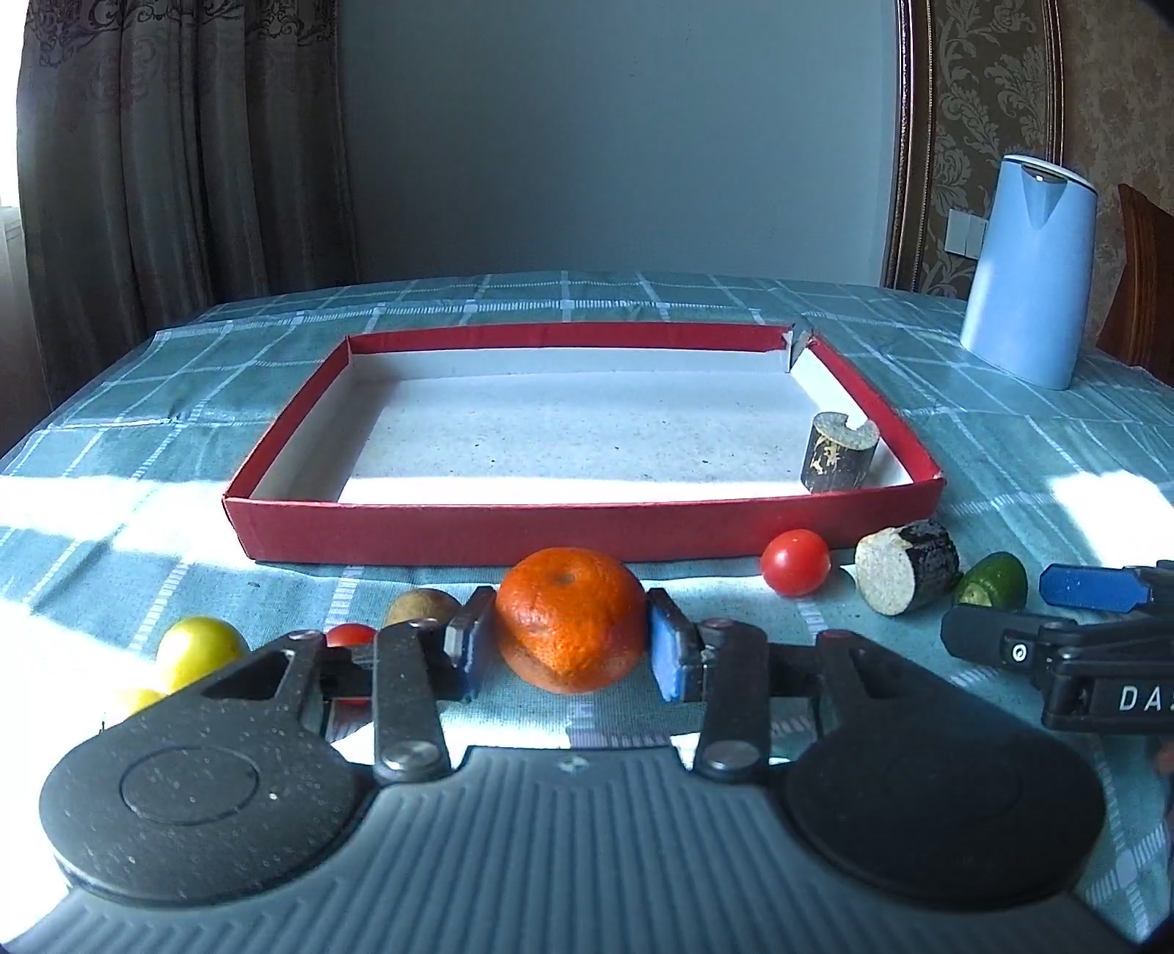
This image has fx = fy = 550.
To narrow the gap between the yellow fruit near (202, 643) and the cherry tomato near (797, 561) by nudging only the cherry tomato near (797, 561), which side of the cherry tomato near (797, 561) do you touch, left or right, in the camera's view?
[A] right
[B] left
A
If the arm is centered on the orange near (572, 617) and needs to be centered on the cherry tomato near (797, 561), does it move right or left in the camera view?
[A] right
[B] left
A
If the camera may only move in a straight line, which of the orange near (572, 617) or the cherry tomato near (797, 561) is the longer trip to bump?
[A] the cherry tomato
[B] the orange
A
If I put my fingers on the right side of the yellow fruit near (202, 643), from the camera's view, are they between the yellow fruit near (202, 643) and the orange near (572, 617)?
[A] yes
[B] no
A
